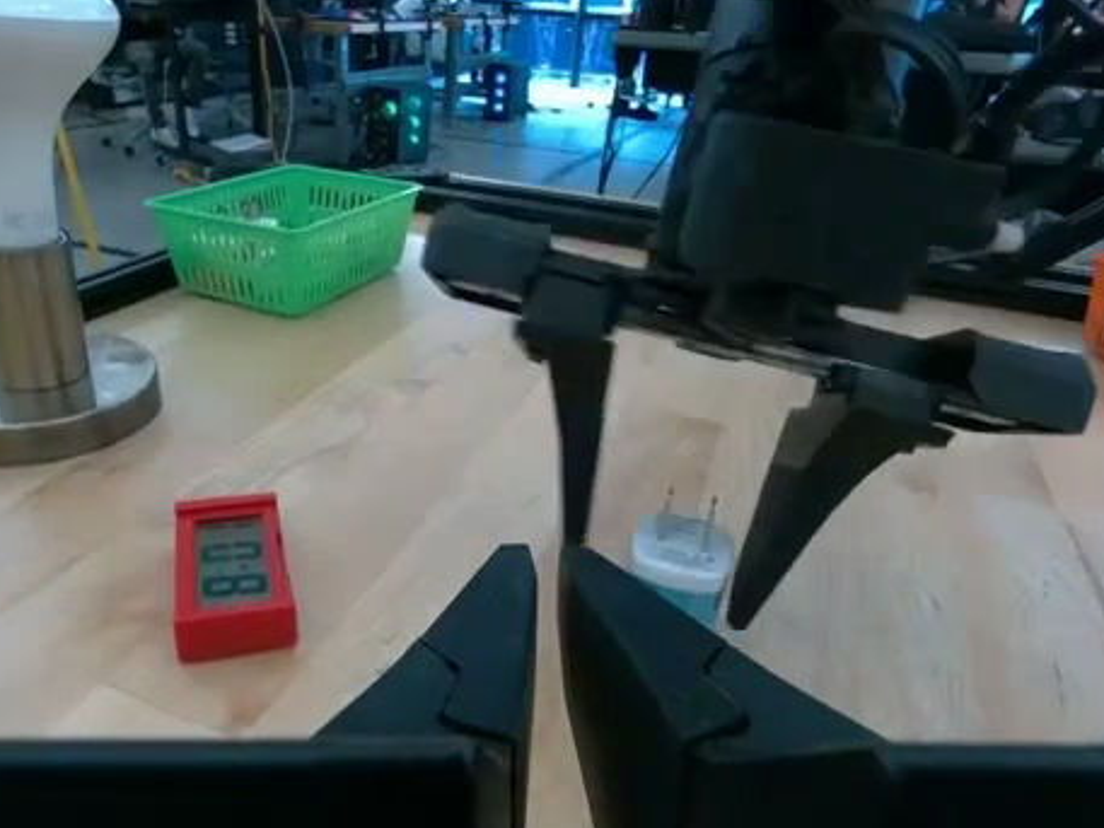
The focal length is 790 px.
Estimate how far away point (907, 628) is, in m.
0.253
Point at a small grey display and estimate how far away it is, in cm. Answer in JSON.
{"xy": [230, 539], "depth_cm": 25.7}
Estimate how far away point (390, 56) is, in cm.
416.7
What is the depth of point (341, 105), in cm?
397.9
